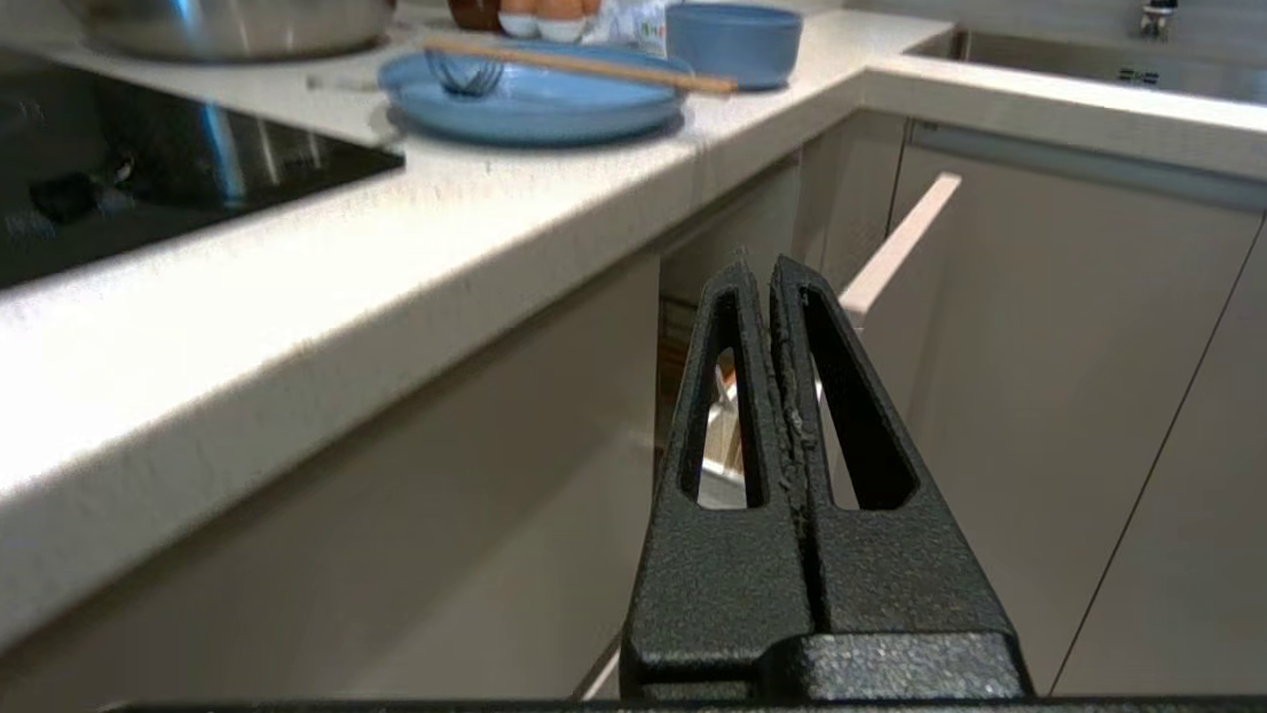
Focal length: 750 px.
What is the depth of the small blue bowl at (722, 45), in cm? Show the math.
Real size ≈ 10.4 cm
Endpoints: (667, 42), (797, 51)
Size in the image = √((797 − 667)² + (51 − 42)²) = 130 px
Depth = focal length × real size ÷ size in the image = 750 × 10.4 ÷ 130 = 60.0 cm
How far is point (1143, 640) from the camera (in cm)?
86.7
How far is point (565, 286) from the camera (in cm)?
36.5
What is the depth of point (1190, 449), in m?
0.748
